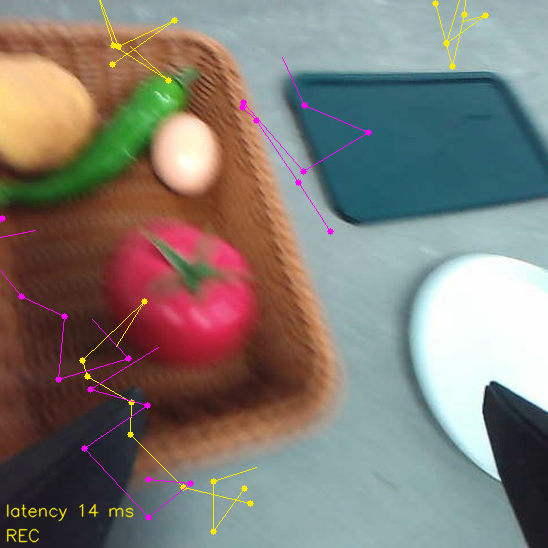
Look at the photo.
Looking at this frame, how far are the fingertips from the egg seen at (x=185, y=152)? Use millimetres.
approx. 277 millimeters
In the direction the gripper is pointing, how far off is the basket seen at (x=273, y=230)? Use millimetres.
approx. 216 millimeters
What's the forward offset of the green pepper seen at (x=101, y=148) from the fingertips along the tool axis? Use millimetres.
approx. 256 millimeters
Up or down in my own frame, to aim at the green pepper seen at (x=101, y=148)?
up
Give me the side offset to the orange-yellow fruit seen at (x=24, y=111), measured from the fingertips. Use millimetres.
169 millimeters to the left
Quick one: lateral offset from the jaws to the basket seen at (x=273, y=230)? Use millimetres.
28 millimeters to the left
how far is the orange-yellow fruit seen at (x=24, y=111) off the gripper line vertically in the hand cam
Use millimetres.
54 millimeters up
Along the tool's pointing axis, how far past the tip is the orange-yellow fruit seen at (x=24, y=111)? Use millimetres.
approx. 209 millimeters
